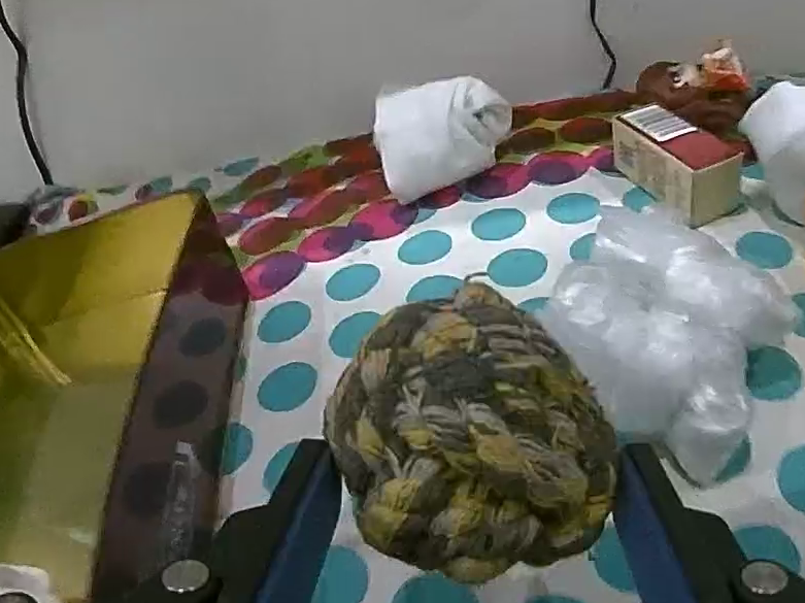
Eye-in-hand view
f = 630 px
1. Need depth of the white cloth at pixel (441, 131) from the camera.
Roughly 281 mm.
2. How wide does the white cloth at pixel (441, 131) measure?
65 mm or so.
